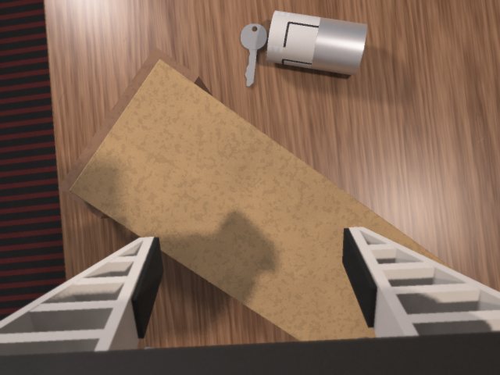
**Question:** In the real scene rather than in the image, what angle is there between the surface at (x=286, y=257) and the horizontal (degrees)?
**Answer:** 12

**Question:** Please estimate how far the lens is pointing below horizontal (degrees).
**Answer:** 84

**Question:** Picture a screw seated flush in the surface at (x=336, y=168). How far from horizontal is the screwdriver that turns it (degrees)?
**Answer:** 90

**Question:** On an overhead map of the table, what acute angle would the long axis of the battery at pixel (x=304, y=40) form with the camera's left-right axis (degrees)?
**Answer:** 11

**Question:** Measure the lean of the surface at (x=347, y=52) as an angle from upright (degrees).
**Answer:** 60

